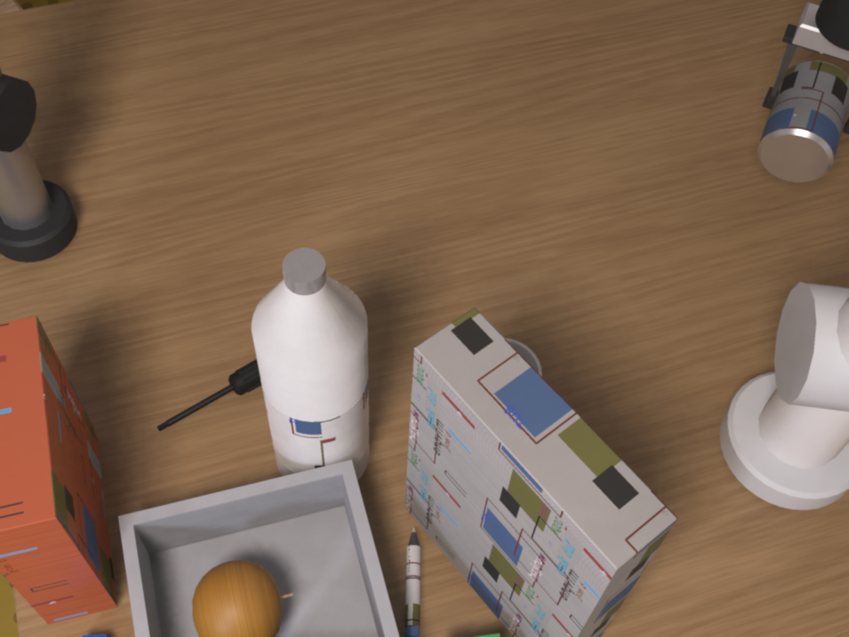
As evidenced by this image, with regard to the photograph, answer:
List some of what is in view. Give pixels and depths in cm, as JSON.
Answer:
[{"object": "box", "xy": [523, 488], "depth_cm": 71.0}, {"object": "marker", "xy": [412, 587], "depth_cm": 92.8}]

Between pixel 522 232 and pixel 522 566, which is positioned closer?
pixel 522 566

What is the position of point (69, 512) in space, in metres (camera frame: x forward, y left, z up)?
(0.796, 0.265, -0.145)

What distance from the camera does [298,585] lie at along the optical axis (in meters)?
0.94

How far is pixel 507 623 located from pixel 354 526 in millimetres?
156

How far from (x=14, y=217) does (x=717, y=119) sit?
2.589 ft

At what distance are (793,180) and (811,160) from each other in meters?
0.04

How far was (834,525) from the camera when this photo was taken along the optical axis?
0.99 metres

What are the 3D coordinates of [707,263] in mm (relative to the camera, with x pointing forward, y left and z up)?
(1140, -303, 59)

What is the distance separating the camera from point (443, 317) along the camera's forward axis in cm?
109.1

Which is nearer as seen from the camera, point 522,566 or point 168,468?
point 522,566

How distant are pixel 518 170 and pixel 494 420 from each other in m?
0.55

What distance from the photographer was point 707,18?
1342 millimetres

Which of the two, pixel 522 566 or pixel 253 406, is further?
pixel 253 406

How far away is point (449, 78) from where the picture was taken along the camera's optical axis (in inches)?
49.99

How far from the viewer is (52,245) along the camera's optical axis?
1.09 meters

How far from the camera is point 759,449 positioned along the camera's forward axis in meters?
0.99

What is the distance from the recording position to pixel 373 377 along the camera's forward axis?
1051 millimetres
